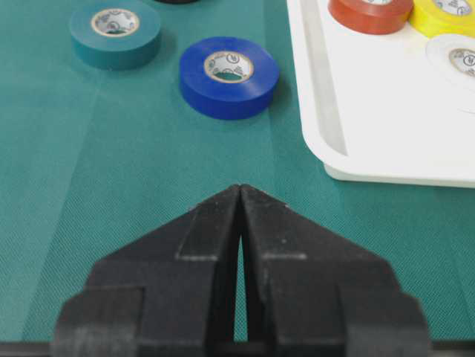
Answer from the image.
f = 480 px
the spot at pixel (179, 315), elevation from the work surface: 18.6 centimetres
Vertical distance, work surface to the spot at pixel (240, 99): 1.8 centimetres
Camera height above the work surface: 24.4 centimetres
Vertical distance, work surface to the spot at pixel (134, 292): 18.5 centimetres
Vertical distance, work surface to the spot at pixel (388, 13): 2.2 centimetres
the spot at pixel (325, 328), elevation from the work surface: 18.8 centimetres
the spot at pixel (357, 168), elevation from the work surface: 3.5 centimetres
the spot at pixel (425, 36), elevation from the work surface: 0.0 centimetres
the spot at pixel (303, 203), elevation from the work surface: 0.0 centimetres
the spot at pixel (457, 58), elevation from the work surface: 1.8 centimetres
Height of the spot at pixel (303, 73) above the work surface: 3.8 centimetres
